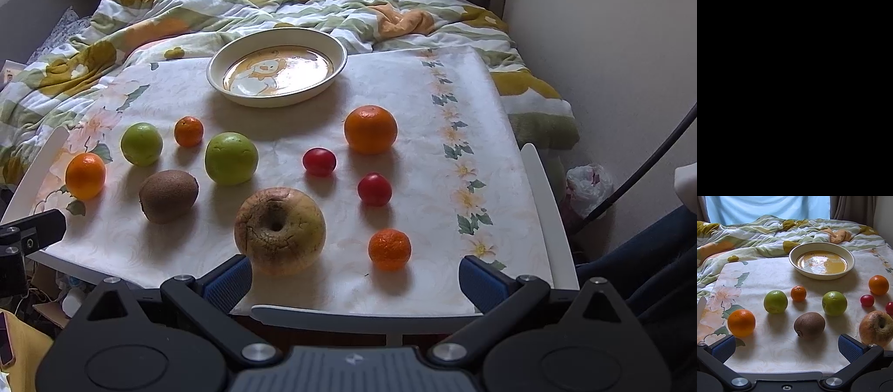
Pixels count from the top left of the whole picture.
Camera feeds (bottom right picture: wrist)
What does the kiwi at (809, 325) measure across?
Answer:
It measures about 61 millimeters.
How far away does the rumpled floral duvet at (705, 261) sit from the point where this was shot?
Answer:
About 876 millimeters.
